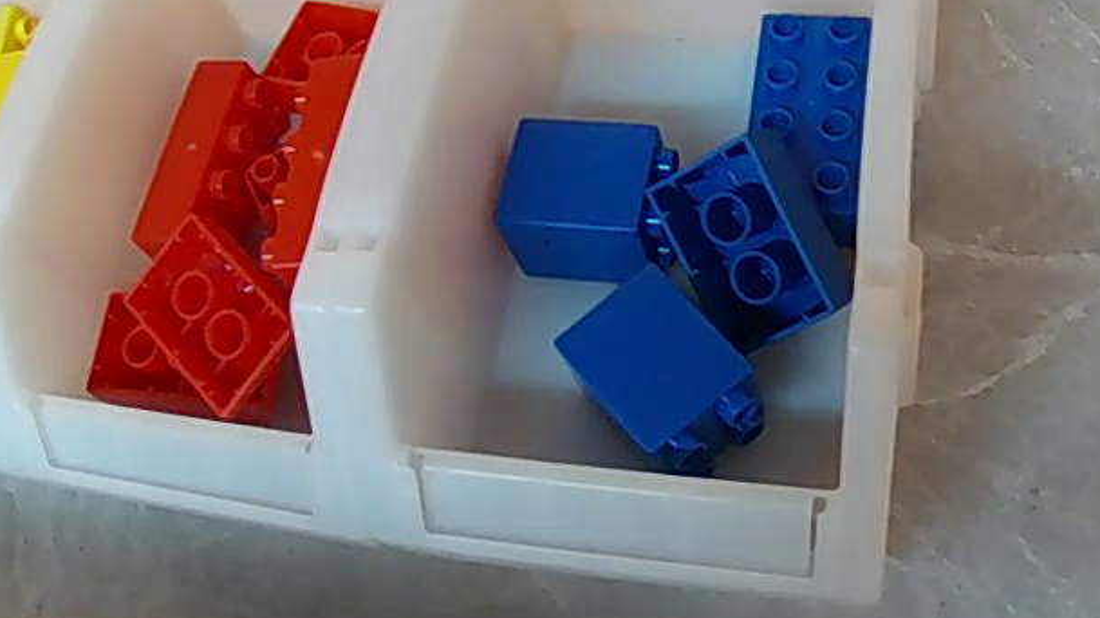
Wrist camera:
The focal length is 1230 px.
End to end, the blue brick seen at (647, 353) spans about 5 centimetres.
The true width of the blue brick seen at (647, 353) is 3 centimetres.
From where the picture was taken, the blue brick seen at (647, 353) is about 29 centimetres away.
